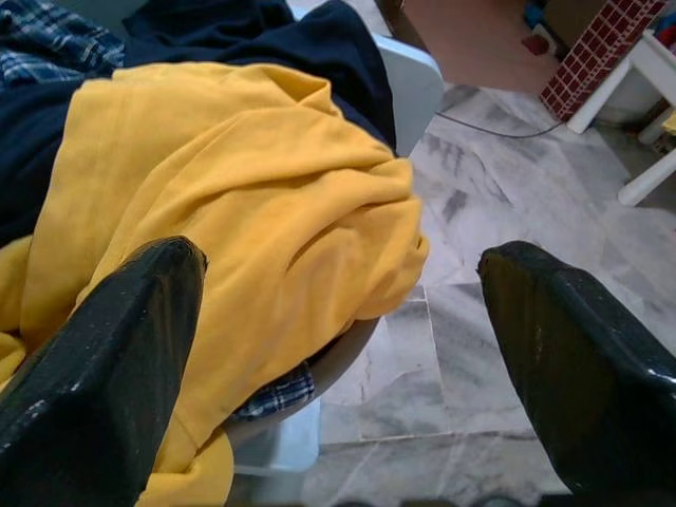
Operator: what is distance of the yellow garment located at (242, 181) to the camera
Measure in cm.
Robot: 19
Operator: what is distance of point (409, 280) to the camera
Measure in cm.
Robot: 27
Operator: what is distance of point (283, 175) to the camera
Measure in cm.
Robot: 21
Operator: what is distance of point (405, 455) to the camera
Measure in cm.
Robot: 84
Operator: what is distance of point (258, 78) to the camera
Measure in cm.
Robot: 28
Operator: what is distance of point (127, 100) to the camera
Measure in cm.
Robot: 20
